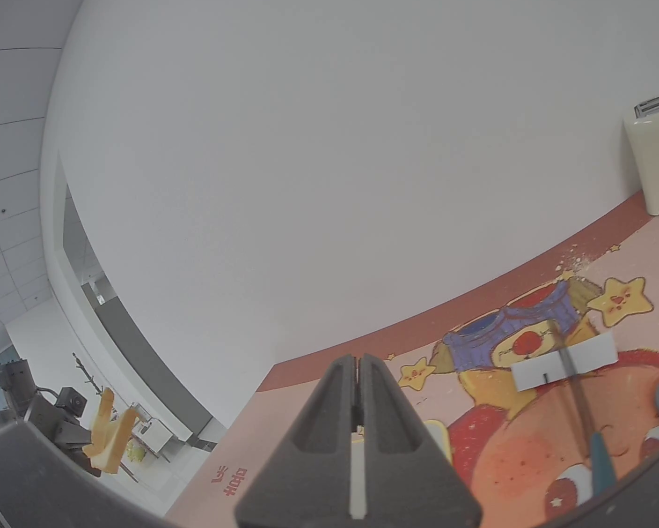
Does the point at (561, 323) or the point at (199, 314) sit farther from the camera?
The point at (199, 314)
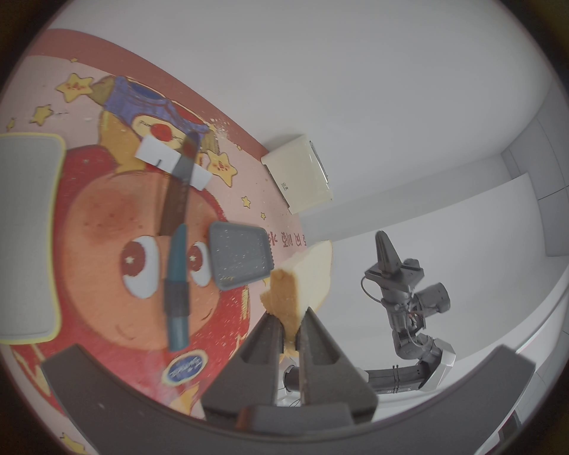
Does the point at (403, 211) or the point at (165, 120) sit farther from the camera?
The point at (403, 211)
